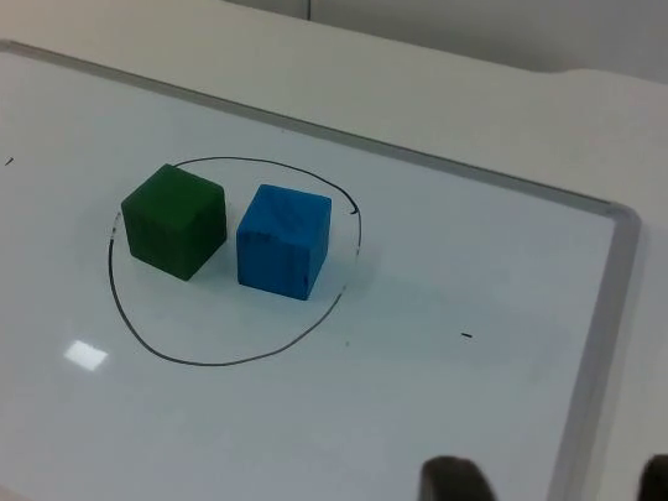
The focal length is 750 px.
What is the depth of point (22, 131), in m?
0.629
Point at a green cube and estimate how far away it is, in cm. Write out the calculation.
Pixel: (175, 222)
Edge pixels: (128, 197), (222, 244)
Size in the image = √((222 − 128)² + (244 − 197)²) = 105 px
True size ≈ 7.3 cm
Depth = focal length × true size ÷ size in the image = 750 × 7.3 ÷ 105 = 52.1 cm
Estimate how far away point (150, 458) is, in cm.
42.5
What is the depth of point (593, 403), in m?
0.453
